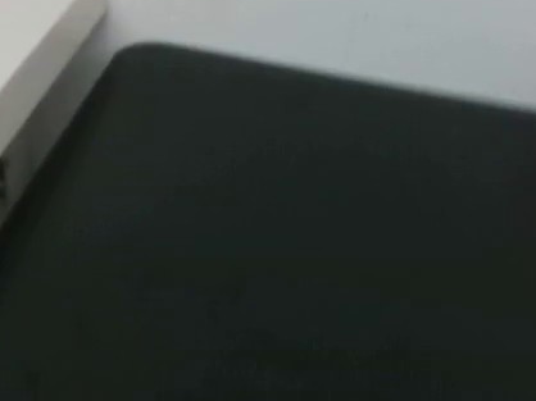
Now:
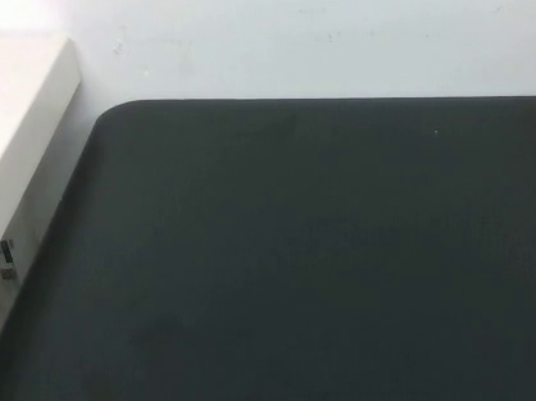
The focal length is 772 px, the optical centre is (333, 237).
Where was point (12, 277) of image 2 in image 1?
[2, 197]
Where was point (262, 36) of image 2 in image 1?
[298, 2]
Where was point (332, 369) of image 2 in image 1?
[318, 343]
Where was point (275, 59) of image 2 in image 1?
[306, 28]
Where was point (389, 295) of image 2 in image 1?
[385, 280]
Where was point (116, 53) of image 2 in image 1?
out of view
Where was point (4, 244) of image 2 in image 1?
[0, 161]
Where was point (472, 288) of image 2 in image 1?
[469, 289]
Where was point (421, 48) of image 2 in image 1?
[454, 44]
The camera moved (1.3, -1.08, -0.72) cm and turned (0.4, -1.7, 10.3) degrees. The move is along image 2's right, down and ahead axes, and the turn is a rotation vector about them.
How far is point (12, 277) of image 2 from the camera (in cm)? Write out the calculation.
Same point in image 1: (2, 197)
Lens distortion: small
With the camera's turn undone = (2, 197) rotated by (-0.4, 1.7, -10.3) degrees = (27, 260)
Shift in y = 260 - 277 = -17 px
Pixels from centre = 260 - 237 = 23 px
Depth = (focal length · move down - pixels from centre · move ahead) / shift = (772 · (-1.08) - 23 · (-0.72)) / (-17) = (-833.76 - (-16.56)) / (-17) = -817.2 / (-17) = 48.1 cm
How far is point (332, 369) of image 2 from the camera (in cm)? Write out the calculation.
Same point in image 1: (318, 343)
Lens distortion: small
With the camera's turn undone = (318, 343) rotated by (-0.4, 1.7, -10.3) degrees = (360, 347)
Shift in x = 360 - 332 = 28 px
Pixels from centre = 360 - 333 = 27 px
Depth = (focal length · move right - pixels from centre · move ahead) / shift = (772 · 1.3 - 27 · (-0.72)) / 28 = (1003.6 - (-19.44)) / 28 = 1023.04 / 28 = 36.5 cm
